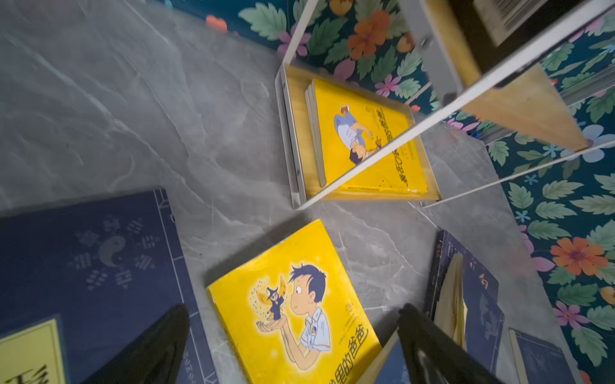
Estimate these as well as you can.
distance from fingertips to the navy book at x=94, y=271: 17.5 cm.
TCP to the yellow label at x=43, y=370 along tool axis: 1.7 cm.
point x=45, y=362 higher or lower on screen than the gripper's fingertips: Lower.
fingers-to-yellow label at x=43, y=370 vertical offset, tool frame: Down: 7.2 cm.
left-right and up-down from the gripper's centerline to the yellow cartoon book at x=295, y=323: Right: 0.3 cm / down: 12.7 cm.
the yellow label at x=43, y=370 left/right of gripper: Left.
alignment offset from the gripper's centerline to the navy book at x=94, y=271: Left: 15.7 cm / down: 3.9 cm.
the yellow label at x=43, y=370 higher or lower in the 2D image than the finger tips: Lower.
